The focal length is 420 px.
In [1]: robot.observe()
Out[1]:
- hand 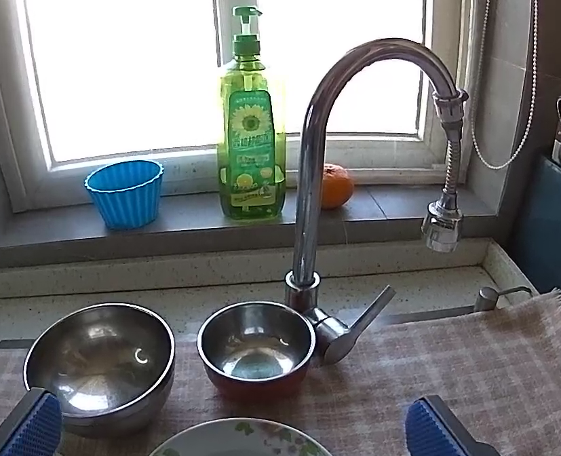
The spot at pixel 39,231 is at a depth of 22 in.
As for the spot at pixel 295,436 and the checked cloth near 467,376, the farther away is the checked cloth near 467,376.
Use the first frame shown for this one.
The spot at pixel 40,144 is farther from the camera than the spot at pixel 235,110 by 3 in.
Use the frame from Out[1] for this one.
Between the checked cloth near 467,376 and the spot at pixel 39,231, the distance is 24 in.
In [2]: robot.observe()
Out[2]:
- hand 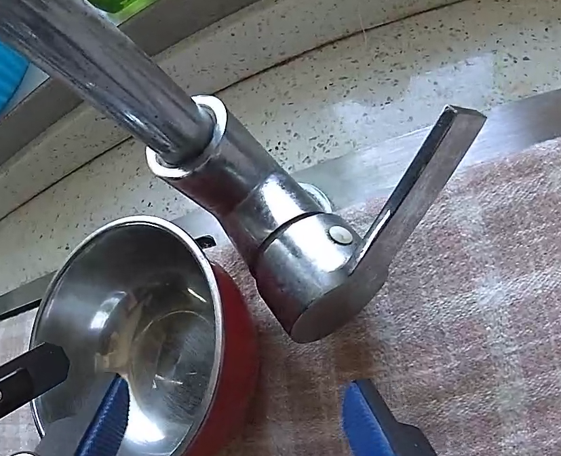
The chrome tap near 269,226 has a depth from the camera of 6 in.
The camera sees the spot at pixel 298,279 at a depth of 5 in.
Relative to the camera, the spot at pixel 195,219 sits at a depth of 10 in.
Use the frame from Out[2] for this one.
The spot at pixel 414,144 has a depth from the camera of 8 in.
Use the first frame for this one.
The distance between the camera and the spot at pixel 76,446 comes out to 12 in.
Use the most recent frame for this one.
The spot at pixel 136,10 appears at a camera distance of 9 in.
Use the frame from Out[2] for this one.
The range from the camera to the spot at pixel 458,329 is 6 in.
